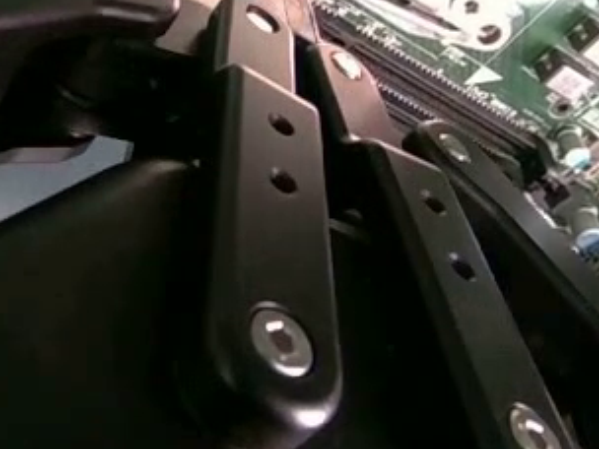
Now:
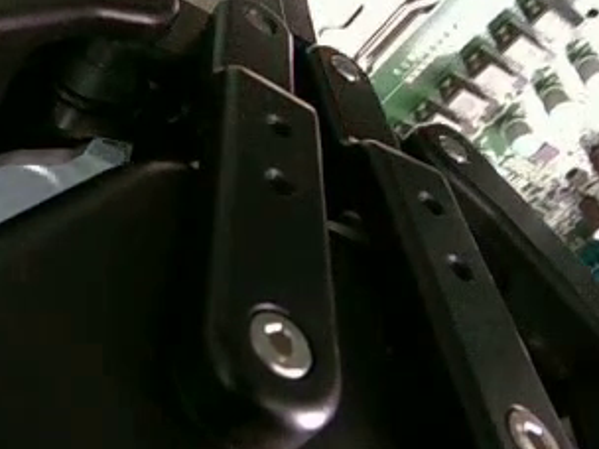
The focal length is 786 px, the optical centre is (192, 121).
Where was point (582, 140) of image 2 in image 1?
out of view
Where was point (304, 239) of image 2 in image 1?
on the gripper
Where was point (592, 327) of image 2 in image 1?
on the gripper
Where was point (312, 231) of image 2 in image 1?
on the gripper
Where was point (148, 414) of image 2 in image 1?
on the gripper
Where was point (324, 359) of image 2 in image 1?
on the gripper
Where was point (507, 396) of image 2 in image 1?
on the gripper
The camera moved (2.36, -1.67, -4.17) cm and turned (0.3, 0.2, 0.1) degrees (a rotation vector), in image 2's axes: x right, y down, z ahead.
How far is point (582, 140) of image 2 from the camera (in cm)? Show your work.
Same point in image 1: out of view, so can't triangulate
Depth by eye ~ 22.7 cm
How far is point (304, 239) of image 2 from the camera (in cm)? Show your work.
Same point in image 1: it moves with the camera, so can't triangulate
Depth by eye ~ 8.2 cm
